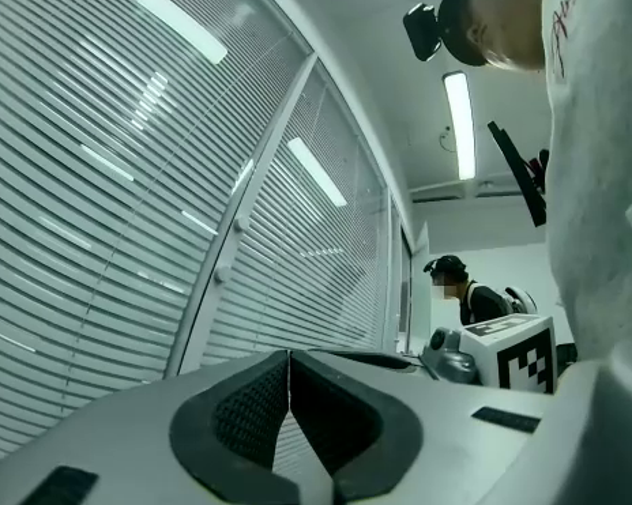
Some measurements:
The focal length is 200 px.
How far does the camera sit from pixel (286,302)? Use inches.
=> Approx. 20.4 in.
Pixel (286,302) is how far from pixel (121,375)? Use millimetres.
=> Approx. 388 mm.
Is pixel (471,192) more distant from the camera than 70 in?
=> Yes.
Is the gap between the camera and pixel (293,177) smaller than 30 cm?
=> No.
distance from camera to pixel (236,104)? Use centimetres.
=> Approx. 43.8 cm.
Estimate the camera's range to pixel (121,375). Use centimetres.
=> Approx. 20.7 cm.
